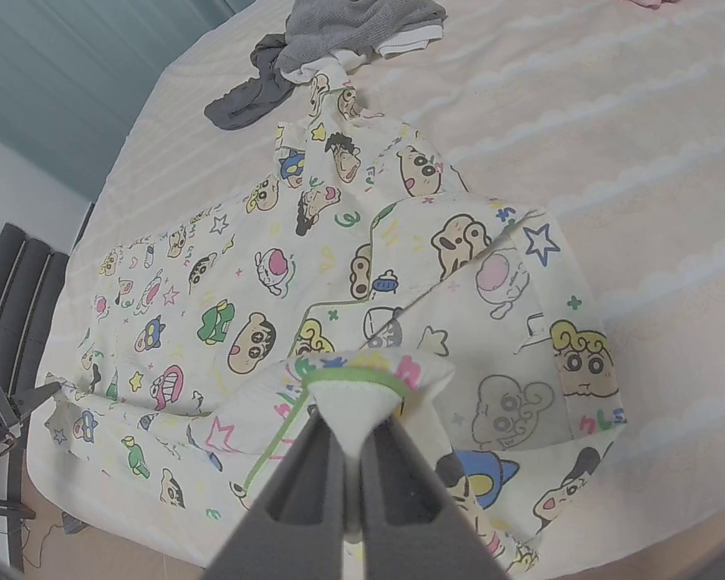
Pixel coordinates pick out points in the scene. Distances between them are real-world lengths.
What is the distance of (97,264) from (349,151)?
543mm

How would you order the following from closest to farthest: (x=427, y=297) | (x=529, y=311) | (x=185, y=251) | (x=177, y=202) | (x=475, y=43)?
(x=529, y=311), (x=427, y=297), (x=475, y=43), (x=185, y=251), (x=177, y=202)

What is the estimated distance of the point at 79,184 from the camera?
164.1 cm

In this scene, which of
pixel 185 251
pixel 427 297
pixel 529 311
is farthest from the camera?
pixel 185 251

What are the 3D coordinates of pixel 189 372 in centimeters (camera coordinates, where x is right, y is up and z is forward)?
(-16.5, -8.5, 28.8)

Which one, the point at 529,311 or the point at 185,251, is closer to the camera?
the point at 529,311

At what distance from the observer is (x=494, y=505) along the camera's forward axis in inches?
5.40

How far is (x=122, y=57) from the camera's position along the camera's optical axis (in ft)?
3.451

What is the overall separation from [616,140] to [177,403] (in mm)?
433

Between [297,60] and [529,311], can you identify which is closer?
[529,311]

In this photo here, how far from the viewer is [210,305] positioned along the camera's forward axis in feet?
1.016

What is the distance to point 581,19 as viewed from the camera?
230mm

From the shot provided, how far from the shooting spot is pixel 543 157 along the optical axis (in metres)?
0.215

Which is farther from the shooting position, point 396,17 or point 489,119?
point 396,17

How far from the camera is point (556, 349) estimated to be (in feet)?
0.548

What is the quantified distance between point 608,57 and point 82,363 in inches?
29.18

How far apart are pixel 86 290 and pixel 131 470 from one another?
0.396 m

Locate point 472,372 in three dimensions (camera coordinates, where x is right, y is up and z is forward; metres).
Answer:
(0.065, -0.049, 0.186)

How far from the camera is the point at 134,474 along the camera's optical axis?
0.856 feet

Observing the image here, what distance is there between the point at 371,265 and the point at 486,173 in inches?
4.55

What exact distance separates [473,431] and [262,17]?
103.5 centimetres

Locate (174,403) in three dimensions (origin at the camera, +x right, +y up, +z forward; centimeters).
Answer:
(-17.4, -11.3, 27.4)

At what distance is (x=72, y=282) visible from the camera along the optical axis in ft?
1.768
